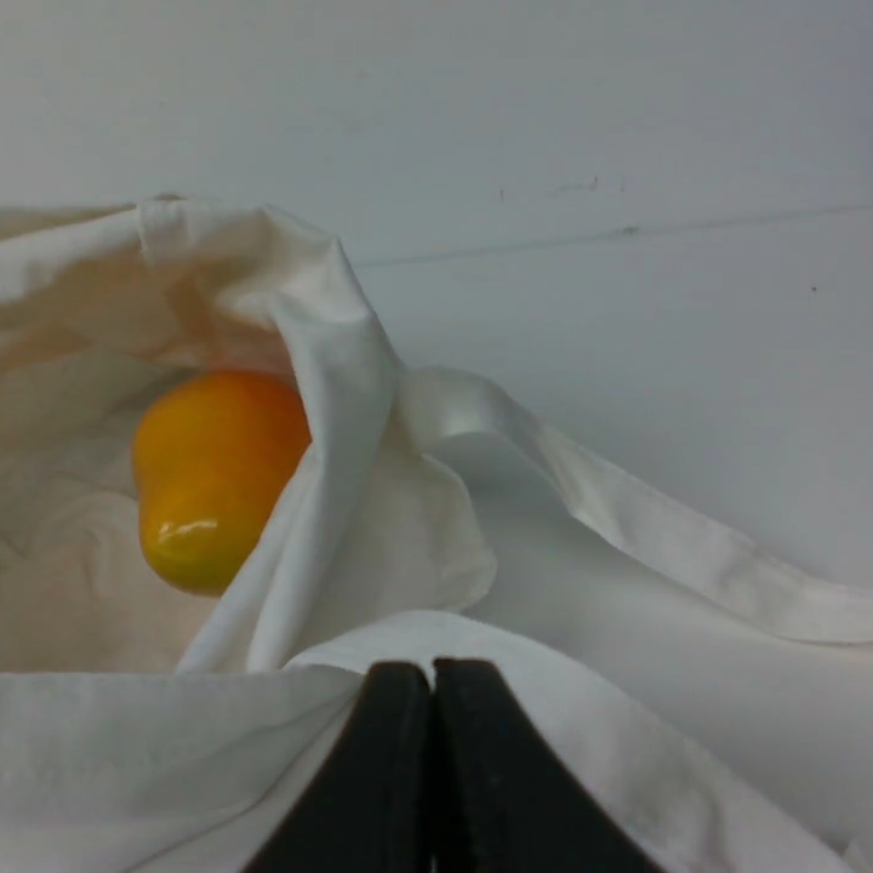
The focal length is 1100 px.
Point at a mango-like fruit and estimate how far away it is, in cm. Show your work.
Pixel: (215, 472)
Opposite edges: (154, 568), (258, 371)
Apparent size = sqrt((258 - 154)^2 + (568 - 371)^2) = 223 px
Physical size ≈ 7.6 cm
Depth = focal length * physical size / apparent size = 1100 * 7.6 / 223 = 37.5 cm
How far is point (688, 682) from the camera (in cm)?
33.3
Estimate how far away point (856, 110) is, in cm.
55.7
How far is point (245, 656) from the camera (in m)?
0.29
